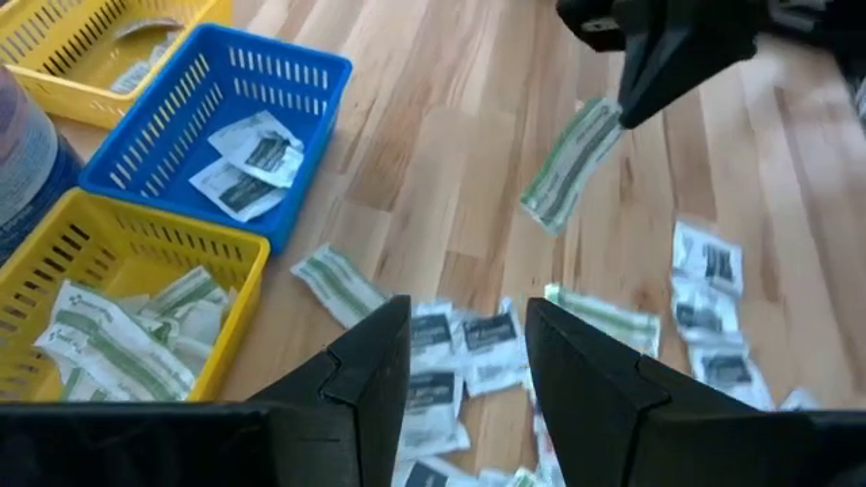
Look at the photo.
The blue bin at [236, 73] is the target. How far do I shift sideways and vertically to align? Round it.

Just 16 cm left and 7 cm up.

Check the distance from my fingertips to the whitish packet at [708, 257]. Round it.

Something like 31 cm.

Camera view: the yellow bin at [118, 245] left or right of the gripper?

Left, I think.

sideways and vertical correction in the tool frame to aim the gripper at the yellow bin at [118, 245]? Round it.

It's 20 cm left and 3 cm down in the gripper's frame.

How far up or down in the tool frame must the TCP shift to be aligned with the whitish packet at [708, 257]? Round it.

Go 7 cm down.

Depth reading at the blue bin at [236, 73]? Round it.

About 33 cm from the camera.

